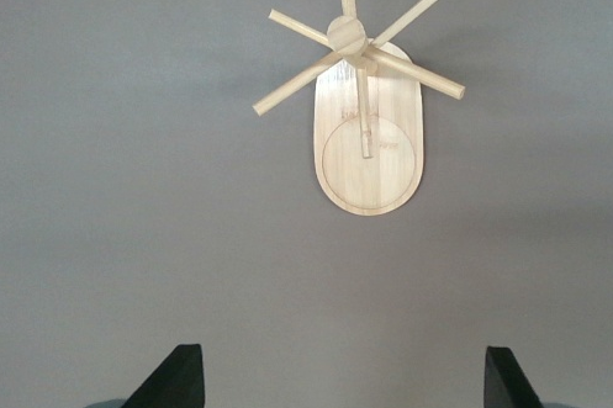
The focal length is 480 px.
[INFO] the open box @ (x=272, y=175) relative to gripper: No open box in this image.
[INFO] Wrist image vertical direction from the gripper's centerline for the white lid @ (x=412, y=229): Not found.
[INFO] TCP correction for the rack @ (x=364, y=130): 1 mm to the right, 97 mm up.
